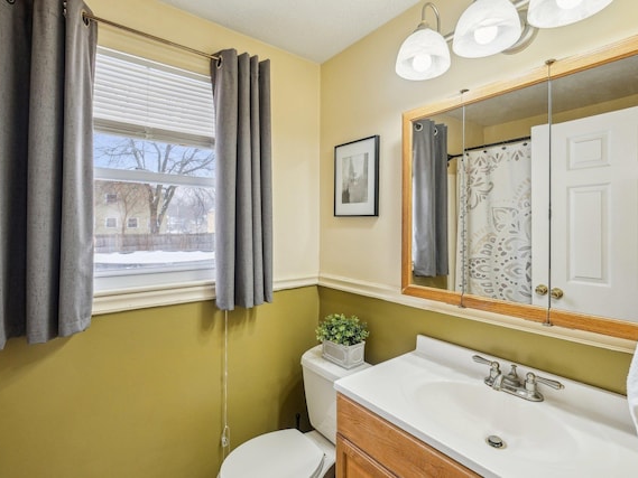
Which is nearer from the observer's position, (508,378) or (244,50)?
(508,378)

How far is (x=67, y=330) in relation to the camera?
3.73ft

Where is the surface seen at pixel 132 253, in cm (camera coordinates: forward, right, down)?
(141, -80, 6)

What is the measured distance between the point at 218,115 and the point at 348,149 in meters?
0.66

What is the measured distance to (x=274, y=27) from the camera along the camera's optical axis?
157 centimetres

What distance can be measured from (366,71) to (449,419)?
1555mm

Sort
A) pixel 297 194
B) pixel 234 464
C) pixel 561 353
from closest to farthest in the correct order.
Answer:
pixel 561 353 < pixel 234 464 < pixel 297 194

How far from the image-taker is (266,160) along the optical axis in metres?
1.60

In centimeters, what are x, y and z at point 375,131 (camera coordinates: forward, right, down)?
(159, 28, -53)

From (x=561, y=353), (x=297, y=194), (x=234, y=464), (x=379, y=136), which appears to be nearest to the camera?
(x=561, y=353)

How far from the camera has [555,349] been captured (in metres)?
1.02

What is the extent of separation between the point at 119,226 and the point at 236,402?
3.29 ft

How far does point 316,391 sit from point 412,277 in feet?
2.31

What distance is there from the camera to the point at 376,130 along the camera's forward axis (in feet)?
5.19

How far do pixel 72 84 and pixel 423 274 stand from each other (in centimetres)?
149

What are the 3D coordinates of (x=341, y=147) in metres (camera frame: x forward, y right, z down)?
(1.75, 0.12, -0.50)

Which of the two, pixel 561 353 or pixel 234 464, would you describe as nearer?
pixel 561 353

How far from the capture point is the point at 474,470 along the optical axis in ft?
2.49

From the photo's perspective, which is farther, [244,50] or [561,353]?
[244,50]

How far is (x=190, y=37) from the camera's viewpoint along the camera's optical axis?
58.6 inches

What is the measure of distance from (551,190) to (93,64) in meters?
1.67

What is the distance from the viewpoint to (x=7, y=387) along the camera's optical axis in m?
1.15

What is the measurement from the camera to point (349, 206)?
1.71 metres
